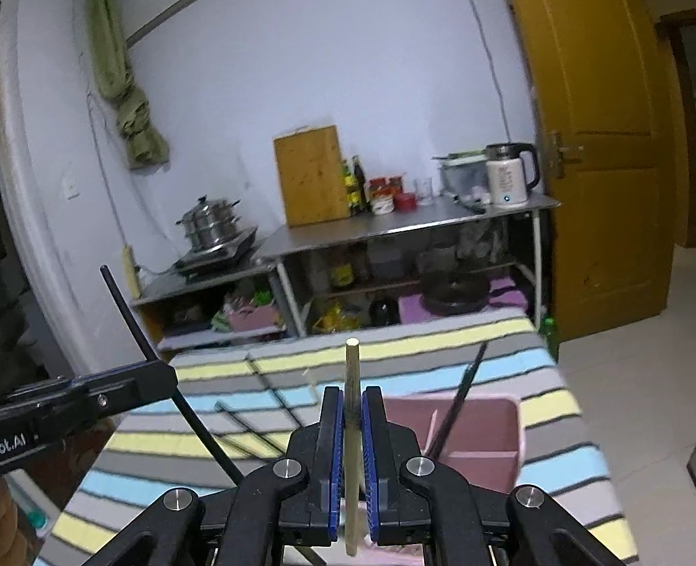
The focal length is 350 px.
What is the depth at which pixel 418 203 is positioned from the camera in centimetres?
157.0

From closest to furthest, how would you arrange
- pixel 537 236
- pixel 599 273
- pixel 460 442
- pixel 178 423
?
pixel 460 442 → pixel 178 423 → pixel 537 236 → pixel 599 273

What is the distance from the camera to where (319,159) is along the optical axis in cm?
155.6

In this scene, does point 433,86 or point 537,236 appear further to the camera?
point 433,86

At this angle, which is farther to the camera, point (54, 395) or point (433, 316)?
point (433, 316)

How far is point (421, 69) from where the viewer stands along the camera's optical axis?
4.636 ft

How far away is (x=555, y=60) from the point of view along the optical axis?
102.2cm

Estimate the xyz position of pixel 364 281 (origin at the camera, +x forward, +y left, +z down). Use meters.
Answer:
(1.682, -0.076, -0.007)

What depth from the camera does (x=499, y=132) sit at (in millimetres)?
1491

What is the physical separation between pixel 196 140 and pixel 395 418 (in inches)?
69.03

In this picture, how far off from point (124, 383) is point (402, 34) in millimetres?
1767

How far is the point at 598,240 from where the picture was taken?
1292mm

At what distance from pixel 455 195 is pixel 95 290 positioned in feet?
5.255

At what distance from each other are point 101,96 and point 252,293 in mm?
1290

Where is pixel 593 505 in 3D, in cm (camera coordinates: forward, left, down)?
(23.3, -24.6, 21.4)

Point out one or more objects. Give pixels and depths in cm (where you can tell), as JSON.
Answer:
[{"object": "pale wooden chopstick", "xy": [352, 383]}, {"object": "pink plastic bin", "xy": [472, 429], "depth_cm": 27.1}, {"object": "striped cloth-covered table", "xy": [465, 337], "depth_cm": 57.9}]

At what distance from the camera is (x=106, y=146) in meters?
1.308

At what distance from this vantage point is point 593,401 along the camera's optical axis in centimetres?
111.6
